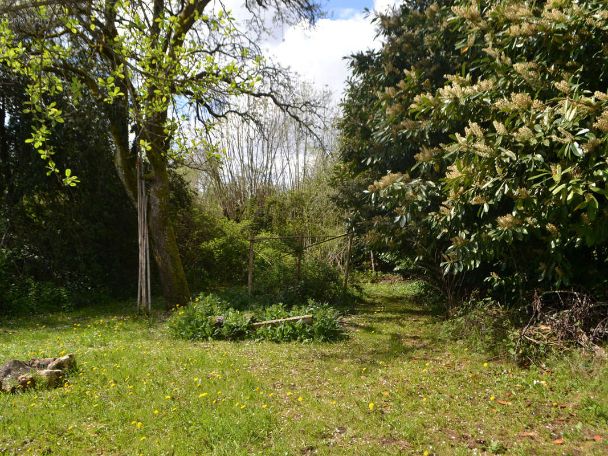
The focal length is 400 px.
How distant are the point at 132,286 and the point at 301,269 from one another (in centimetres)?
438

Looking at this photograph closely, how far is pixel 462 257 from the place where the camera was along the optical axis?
14.6ft

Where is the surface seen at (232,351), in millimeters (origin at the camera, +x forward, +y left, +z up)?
(4874, 874, -1515)

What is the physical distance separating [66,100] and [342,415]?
818 cm

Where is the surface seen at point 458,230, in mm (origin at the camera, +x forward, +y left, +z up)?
(4920, -1869, -31)

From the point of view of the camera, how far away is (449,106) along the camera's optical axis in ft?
13.3

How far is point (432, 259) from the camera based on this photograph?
6434mm

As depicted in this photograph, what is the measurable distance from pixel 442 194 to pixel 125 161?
6381 mm

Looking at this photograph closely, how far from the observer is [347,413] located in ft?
10.5

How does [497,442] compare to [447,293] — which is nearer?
[497,442]

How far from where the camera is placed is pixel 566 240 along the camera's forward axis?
12.8ft

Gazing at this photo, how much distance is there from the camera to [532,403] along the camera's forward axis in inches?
129

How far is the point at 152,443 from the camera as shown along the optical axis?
108 inches

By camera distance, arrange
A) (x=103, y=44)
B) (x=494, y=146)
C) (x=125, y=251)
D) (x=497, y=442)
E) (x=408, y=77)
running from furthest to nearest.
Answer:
(x=125, y=251)
(x=408, y=77)
(x=103, y=44)
(x=494, y=146)
(x=497, y=442)

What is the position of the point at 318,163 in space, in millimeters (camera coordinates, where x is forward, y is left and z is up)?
(13553, -492, 2167)

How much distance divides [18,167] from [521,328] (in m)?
9.08

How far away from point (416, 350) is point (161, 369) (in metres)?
2.99

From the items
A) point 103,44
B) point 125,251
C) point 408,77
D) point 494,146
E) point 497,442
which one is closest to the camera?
point 497,442

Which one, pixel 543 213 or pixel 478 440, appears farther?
pixel 543 213

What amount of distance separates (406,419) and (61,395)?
9.52 ft

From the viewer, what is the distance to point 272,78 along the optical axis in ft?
29.4

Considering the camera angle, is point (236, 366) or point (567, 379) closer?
point (567, 379)

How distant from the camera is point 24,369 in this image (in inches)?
149
